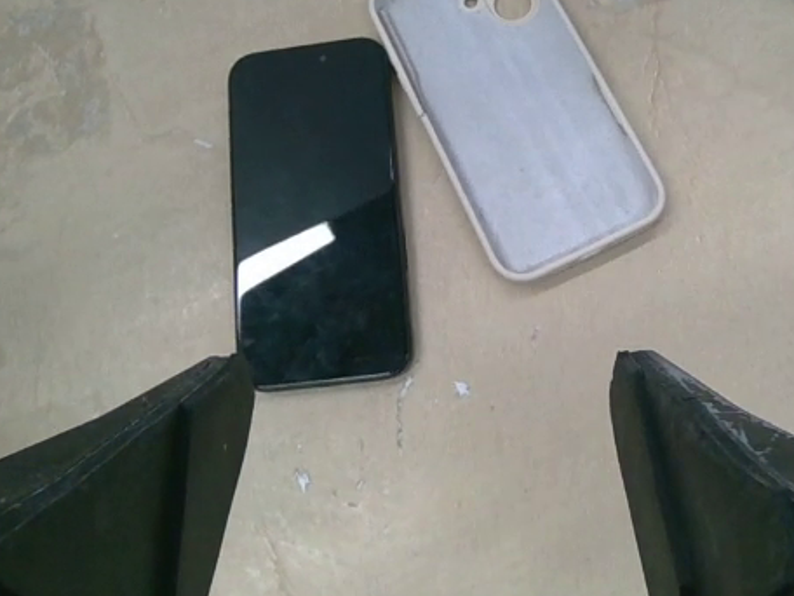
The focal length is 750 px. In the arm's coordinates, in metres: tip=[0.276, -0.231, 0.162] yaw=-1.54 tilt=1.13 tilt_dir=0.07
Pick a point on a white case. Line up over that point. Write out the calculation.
White case: pixel (556, 182)
Going straight down, the gripper lands at: (483, 419)
Offset right in the image ≈ 0.031 m
Offset up in the image ≈ 0.095 m
Image right, in the arm's axes = (cos(yaw), sin(yaw)) = (cos(-1.54), sin(-1.54)) = (0.031, -1.000)
Image up, in the arm's axes = (-sin(yaw), cos(yaw)) = (1.000, 0.031)
Move = offset right · image right + offset up · image up = 0.031 · (0.031, -1.000) + 0.095 · (1.000, 0.031) = (0.096, -0.028) m
New position = tip + move = (0.276, -0.231) + (0.096, -0.028) = (0.372, -0.259) m
Length of the move = √(0.096² + (-0.028)²) = 0.100 m
Lined up already (within 0.02 m)? 0.100 ≥ 0.02, so no
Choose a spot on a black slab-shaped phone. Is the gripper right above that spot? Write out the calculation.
Black slab-shaped phone: pixel (316, 164)
Going straight down, the gripper lands at: (483, 419)
Offset right in the image ≈ -0.069 m
Offset up in the image ≈ 0.103 m
Image right, in the arm's axes = (cos(yaw), sin(yaw)) = (cos(-1.54), sin(-1.54)) = (0.031, -1.000)
Image up, in the arm's axes = (-sin(yaw), cos(yaw)) = (1.000, 0.031)
Move = offset right · image right + offset up · image up = -0.069 · (0.031, -1.000) + 0.103 · (1.000, 0.031) = (0.101, 0.072) m
New position = tip + move = (0.276, -0.231) + (0.101, 0.072) = (0.377, -0.159) m
Length of the move = √(0.101² + 0.072²) = 0.124 m
Lined up (within 0.02 m)? 0.124 ≥ 0.02, so no
